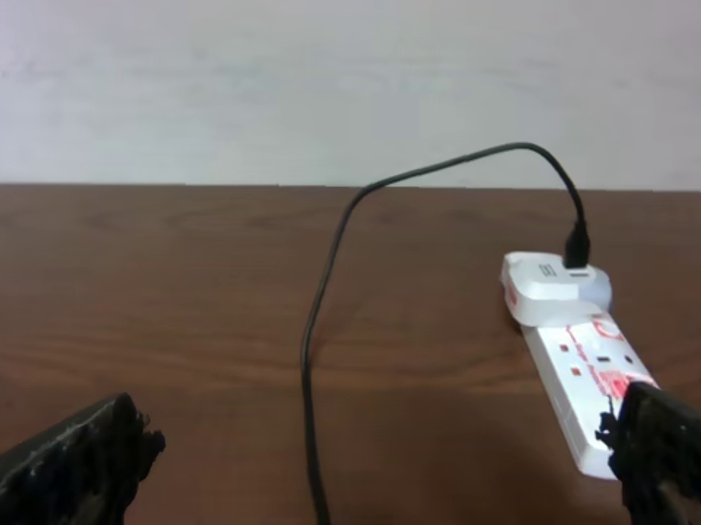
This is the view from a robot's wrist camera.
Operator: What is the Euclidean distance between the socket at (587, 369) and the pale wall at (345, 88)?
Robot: 41.0 cm
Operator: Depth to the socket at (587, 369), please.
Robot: 29.1 cm
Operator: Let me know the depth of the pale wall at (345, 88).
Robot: 55.6 cm
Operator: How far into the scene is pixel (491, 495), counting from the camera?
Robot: 25.1 cm
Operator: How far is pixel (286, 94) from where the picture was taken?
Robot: 56.4 cm
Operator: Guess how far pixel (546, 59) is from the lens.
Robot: 52.0 cm
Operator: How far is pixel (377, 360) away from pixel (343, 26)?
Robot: 37.8 cm
